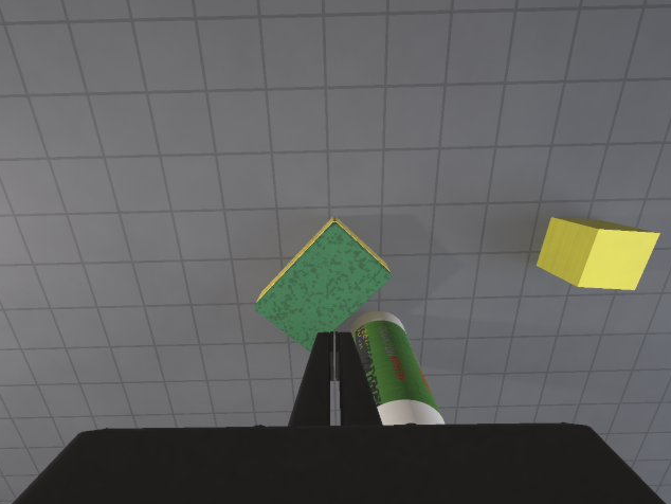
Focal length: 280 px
sensor-to-block located at (596, 252) distance (cm): 18.6
pixel (203, 369) depth value (cm): 26.2
measured distance the block located at (596, 252) to pixel (123, 71) (cm): 33.9
